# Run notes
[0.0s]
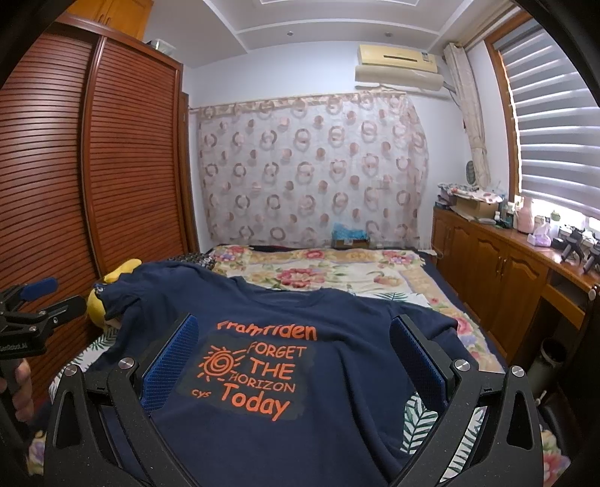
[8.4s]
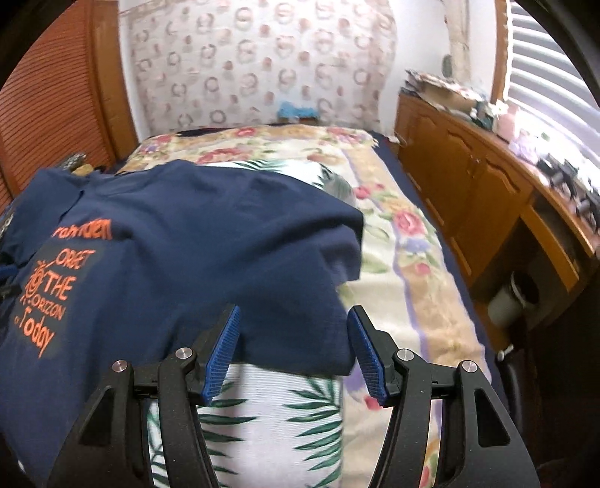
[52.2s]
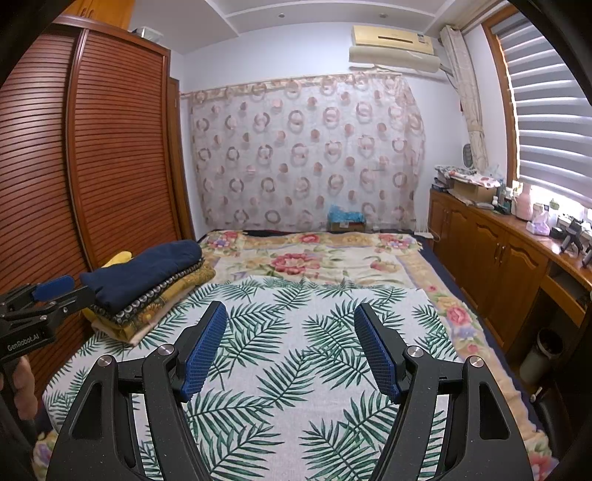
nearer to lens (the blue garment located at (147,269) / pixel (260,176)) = The blue garment located at (147,269)
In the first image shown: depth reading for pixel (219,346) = 0.35 m
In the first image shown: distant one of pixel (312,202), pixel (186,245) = Pixel (312,202)
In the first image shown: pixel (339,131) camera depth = 1.91 m
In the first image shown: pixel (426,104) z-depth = 1.67 m
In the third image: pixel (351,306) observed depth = 0.41 m
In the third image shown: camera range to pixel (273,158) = 2.01 m
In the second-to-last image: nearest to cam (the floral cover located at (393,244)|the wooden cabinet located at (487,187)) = The floral cover
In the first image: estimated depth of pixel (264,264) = 1.44 m
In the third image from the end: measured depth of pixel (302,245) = 2.28 m
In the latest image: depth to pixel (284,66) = 1.66 m
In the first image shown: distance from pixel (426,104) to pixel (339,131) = 0.98 m
